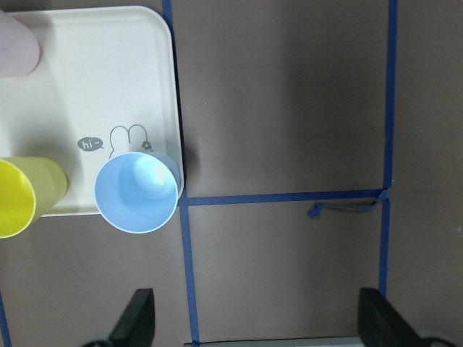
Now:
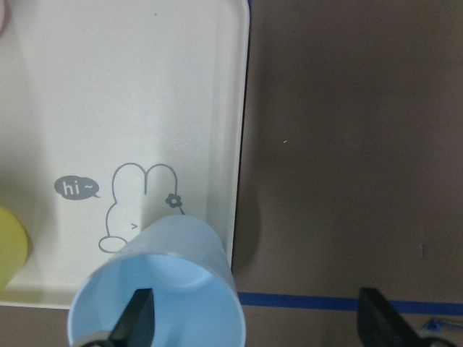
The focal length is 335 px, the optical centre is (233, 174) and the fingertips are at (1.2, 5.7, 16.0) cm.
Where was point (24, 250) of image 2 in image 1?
[65, 185]
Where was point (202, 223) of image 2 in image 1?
[163, 154]
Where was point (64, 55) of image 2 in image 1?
[73, 69]
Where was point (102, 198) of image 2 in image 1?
[105, 148]
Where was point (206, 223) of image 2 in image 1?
[167, 156]
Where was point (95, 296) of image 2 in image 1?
[106, 191]
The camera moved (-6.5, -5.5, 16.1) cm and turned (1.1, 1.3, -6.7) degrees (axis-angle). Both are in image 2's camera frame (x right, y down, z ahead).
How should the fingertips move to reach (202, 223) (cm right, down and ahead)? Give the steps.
Same point in image 1: (163, 154)
Lens distortion: small
With the camera's turn undone = (163, 154) rotated by (-1.1, -1.3, 6.7) degrees = (158, 152)
Parallax in y = 152 - 223 = -71 px
Pixels from centre = 152 - 174 = -22 px
Depth = (focal length × move down - pixels from centre × move ahead) / parallax = (335 × (-5.5) - (-22) × 16.1) / (-71) = (-1842.5 - (-354.2)) / (-71) = -1488.3 / (-71) = 21.0 cm
Right of the camera = (x - centre x) × depth / focal length = (202 - 233) × 21.0 / 335 = -1.9 cm
Down from the camera = (y - centre y) × depth / focal length = (223 - 174) × 21.0 / 335 = 3.1 cm
From the fingertips = (right, down, depth) - fingertips = (-1.9, 3.1, 21.0) - (1.2, 5.7, 16.0) = (-3.1, -2.6, 5.0) cm
Between the fingers? no
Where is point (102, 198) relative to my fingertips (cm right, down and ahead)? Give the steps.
Same point in image 1: (105, 148)
Lens distortion: small
With the camera's turn undone = (105, 148) rotated by (-1.1, -1.3, 6.7) degrees = (100, 139)
Parallax in y = 139 - 198 = -59 px
Pixels from centre = 139 - 174 = -35 px
Depth = (focal length × move down - pixels from centre × move ahead) / parallax = (335 × (-5.5) - (-35) × 16.1) / (-59) = (-1842.5 - (-563.5)) / (-59) = -1279 / (-59) = 21.7 cm
Right of the camera = (x - centre x) × depth / focal length = (102 - 233) × 21.7 / 335 = -8.5 cm
Down from the camera = (y - centre y) × depth / focal length = (198 - 174) × 21.7 / 335 = 1.6 cm
From the fingertips = (right, down, depth) - fingertips = (-8.5, 1.6, 21.7) - (1.2, 5.7, 16.0) = (-9.7, -4.1, 5.7) cm
Between the fingers? no
